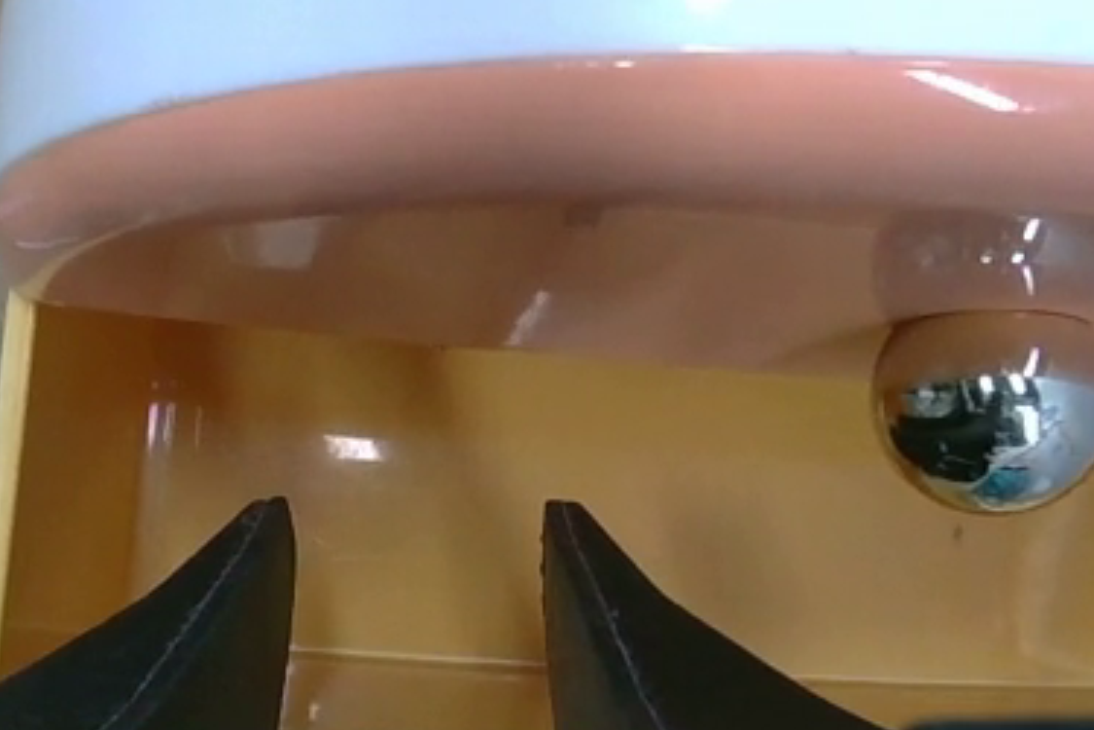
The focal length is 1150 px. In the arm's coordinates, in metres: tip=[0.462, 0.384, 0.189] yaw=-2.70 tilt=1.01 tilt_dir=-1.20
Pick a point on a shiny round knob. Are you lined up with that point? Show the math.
Shiny round knob: pixel (993, 401)
Where the gripper would land if lowered vertically: (392, 529)
Gap right in the image ~ 0.052 m
Gap up in the image ~ 0.011 m
Image right, in the arm's axes = (cos(yaw), sin(yaw)) = (cos(-2.70), sin(-2.70)) = (-0.904, -0.427)
Image up, in the arm's axes = (-sin(yaw), cos(yaw)) = (0.427, -0.904)
Move = gap right * image right + gap up * image up = 0.052 * (-0.904, -0.427) + 0.011 * (0.427, -0.904) = (-0.042, -0.032) m
Target = tip + move = (0.462, 0.384) + (-0.042, -0.032) = (0.420, 0.352) m
Distance to move = sqrt((-0.042)**2 + (-0.032)**2) = 0.053 m
Lined up (within 0.02 m)? 0.053 >= 0.02, so no
